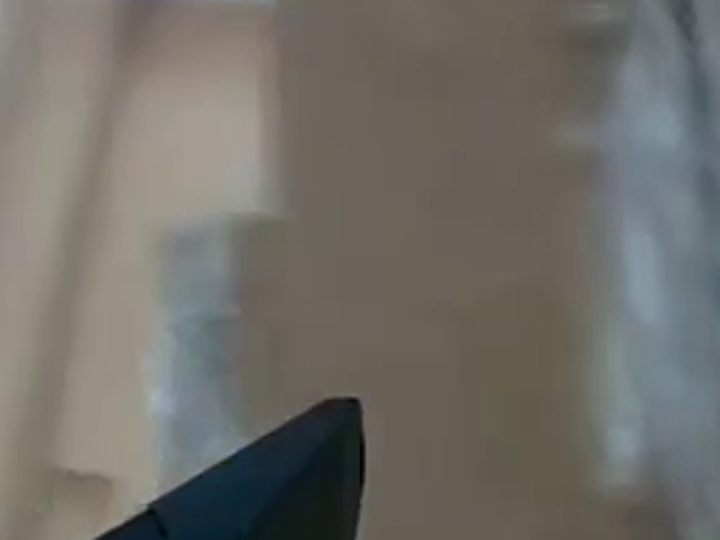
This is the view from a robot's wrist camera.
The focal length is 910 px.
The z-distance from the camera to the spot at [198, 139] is 340 millimeters.
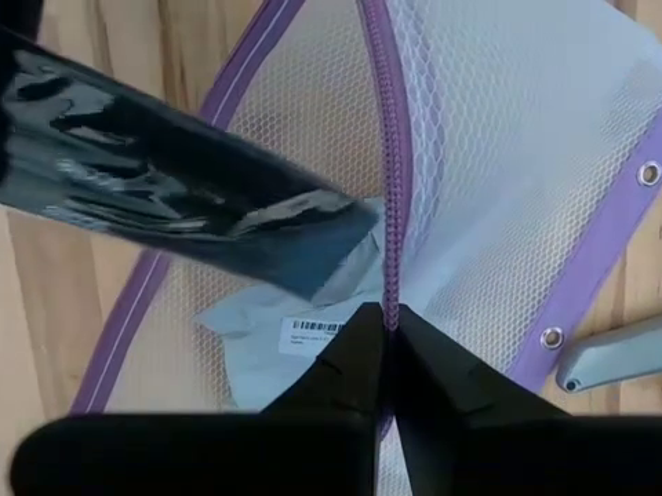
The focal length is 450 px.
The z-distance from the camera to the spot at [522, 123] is 236 millimeters.
